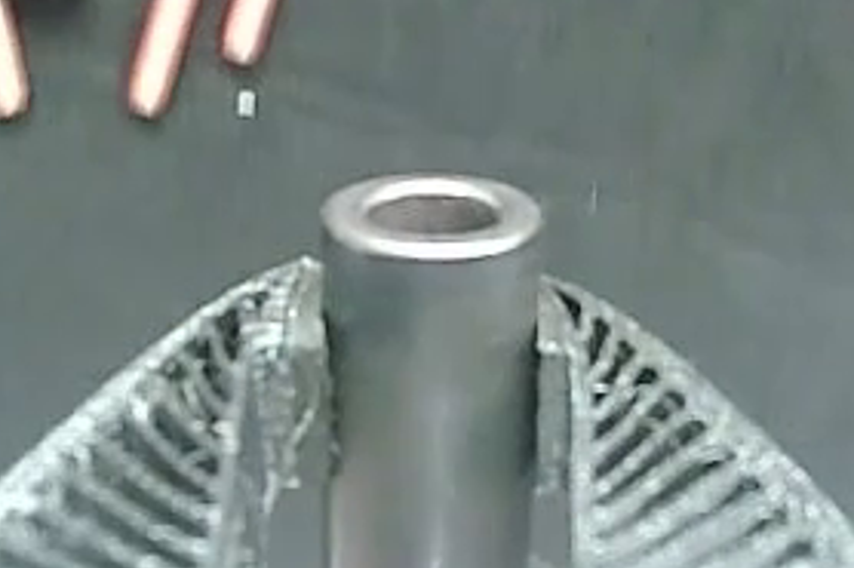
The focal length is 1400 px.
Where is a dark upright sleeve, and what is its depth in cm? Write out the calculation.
Position in the image: (428, 416)
Edges: (333, 406), (539, 406)
Span in pixels = 539 - 333 = 206 px
Physical span ≈ 1.8 cm
Depth = focal length × physical span / span in pixels = 1400 × 1.8 / 206 = 12.2 cm
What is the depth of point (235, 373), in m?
0.114
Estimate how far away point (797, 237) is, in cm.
31.4
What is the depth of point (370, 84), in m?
0.315
